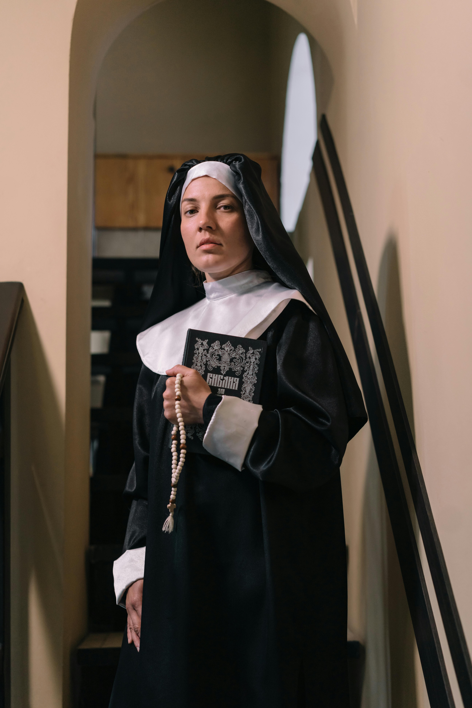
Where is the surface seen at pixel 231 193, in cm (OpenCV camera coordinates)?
(-1, -38, 141)

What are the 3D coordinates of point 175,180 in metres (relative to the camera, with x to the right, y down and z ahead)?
(-0.16, -0.45, 1.52)

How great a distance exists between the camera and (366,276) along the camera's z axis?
1.82 metres

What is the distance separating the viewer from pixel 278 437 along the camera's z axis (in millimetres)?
1200

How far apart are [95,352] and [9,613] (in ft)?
8.28

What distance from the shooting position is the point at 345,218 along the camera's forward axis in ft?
6.98

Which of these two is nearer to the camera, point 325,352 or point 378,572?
point 325,352

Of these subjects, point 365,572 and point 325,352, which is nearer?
point 325,352

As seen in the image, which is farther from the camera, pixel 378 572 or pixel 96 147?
pixel 96 147

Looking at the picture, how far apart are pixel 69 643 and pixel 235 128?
4.95 m

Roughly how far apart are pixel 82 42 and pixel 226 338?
4.17ft

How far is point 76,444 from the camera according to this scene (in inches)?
74.2

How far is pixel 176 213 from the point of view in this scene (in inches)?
60.4

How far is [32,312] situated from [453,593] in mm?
1351

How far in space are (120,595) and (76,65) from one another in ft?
5.25

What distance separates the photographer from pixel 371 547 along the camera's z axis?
1.88 metres

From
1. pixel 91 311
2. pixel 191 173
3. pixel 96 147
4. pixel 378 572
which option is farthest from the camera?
pixel 96 147

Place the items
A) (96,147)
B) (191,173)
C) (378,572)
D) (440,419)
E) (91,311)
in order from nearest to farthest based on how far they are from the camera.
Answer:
(440,419), (191,173), (378,572), (91,311), (96,147)

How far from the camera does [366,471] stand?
1.97 m

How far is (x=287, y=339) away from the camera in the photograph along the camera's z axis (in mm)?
1314

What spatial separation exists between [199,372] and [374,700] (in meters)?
1.13

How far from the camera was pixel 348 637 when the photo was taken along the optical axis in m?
1.97

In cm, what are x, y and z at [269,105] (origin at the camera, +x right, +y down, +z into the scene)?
(32, -240, 573)
